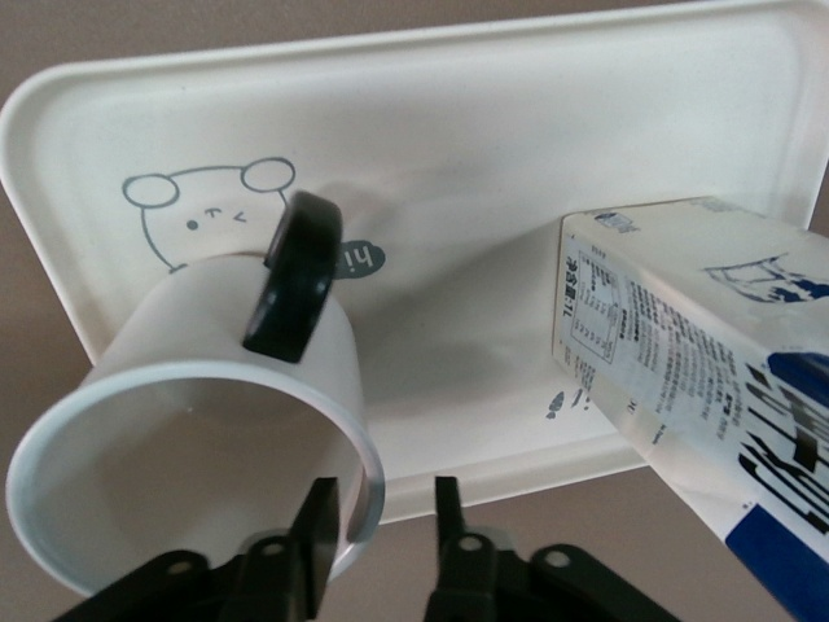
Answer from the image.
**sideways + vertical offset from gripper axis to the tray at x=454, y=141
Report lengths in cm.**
The alignment correction needed for the tray at x=454, y=141 in gripper coordinates is 2.3 cm right and 12.5 cm up.

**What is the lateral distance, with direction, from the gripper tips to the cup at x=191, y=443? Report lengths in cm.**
The left/right displacement of the cup at x=191, y=443 relative to the tool tip is 8.0 cm left.

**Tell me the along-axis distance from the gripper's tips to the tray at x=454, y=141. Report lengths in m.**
The fingertips would come level with the tray at x=454, y=141 after a forward move of 0.034 m.

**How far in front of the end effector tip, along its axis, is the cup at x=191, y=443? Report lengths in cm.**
Moving straight along its axis, the tool tip reaches the level of the cup at x=191, y=443 after 3.5 cm.

